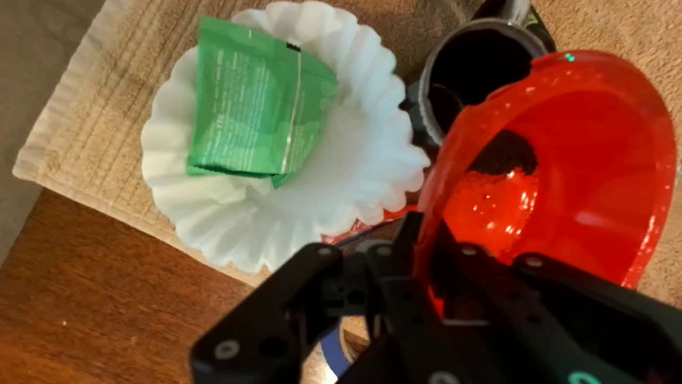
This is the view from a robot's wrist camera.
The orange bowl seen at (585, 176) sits one hundred ninety-two millimetres from the camera.
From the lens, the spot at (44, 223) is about two hundred forty-nine millimetres away.
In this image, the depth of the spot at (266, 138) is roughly two hundred thirty-two millimetres.
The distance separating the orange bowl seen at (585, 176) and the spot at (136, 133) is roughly two hundred sixty-one millimetres.
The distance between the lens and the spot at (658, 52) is three hundred thirteen millimetres.
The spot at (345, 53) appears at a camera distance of two hundred forty-three millimetres.
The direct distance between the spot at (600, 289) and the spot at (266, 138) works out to one hundred eighty-one millimetres.
